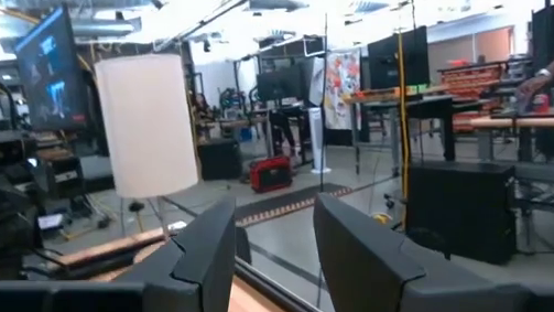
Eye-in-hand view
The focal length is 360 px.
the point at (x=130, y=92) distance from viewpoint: 2 feet
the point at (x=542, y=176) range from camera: 7 feet
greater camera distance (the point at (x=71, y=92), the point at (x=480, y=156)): The point at (x=480, y=156)
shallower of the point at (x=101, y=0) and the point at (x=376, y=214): The point at (x=376, y=214)
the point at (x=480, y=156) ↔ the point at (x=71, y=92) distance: 8 feet
